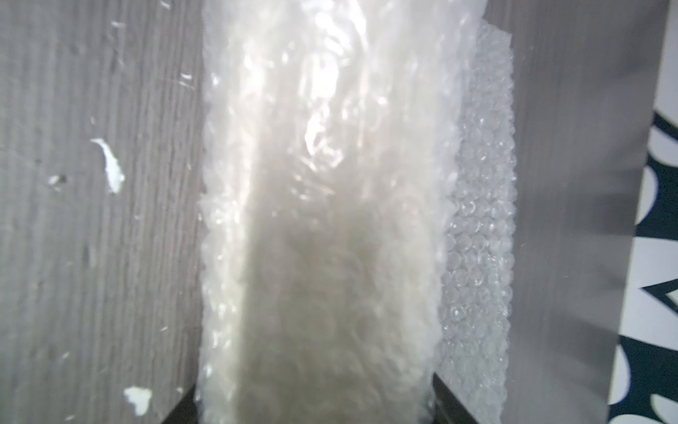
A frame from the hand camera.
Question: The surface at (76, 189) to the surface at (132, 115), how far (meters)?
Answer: ~0.028 m.

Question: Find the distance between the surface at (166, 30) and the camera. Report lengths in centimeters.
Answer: ~8.4 cm.

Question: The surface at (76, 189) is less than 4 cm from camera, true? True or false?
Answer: False.

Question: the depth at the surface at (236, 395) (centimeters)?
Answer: ~8.3 cm.

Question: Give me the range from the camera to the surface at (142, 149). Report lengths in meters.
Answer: ~0.082 m.

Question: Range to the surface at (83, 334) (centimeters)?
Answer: ~7.5 cm.

